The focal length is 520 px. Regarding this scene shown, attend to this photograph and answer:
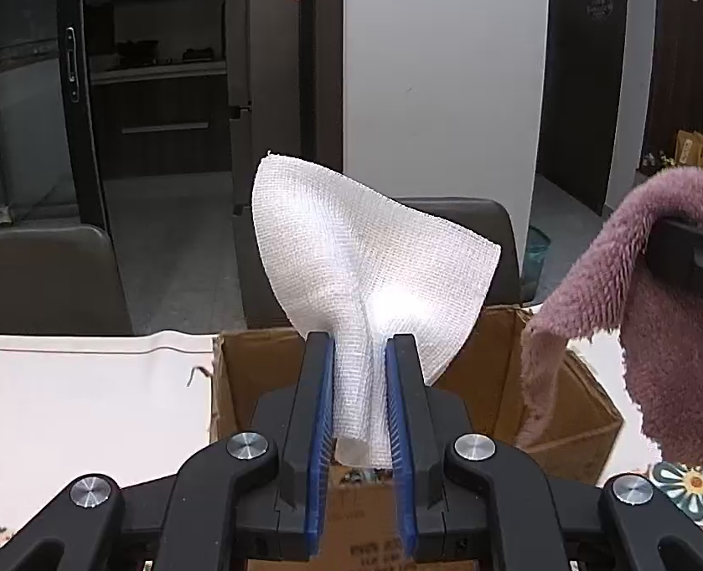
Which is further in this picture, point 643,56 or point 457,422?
point 643,56

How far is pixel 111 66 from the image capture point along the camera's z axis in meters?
2.945

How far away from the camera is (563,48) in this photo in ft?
9.693

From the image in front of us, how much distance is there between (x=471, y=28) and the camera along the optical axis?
1231 millimetres

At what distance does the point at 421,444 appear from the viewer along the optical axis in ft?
0.266

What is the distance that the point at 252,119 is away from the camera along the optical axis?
151.4 centimetres

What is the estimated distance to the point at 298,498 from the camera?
73 mm

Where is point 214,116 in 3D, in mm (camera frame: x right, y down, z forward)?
(-871, -1050, 3053)

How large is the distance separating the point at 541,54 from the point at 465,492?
1487 mm

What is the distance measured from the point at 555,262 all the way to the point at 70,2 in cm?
222.7

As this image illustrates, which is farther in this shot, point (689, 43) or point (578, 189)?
point (578, 189)

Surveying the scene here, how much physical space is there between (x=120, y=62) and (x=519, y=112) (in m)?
2.781

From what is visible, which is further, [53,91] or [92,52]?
[92,52]

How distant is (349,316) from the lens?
0.405ft

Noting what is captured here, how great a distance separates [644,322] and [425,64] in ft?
4.201

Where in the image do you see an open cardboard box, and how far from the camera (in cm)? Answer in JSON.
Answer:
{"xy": [567, 403], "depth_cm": 32.7}

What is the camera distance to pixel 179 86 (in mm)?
2938

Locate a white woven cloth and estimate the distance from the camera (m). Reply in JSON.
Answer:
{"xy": [366, 270], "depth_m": 0.142}

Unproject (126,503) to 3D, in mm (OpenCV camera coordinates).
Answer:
(-35, 35, 70)
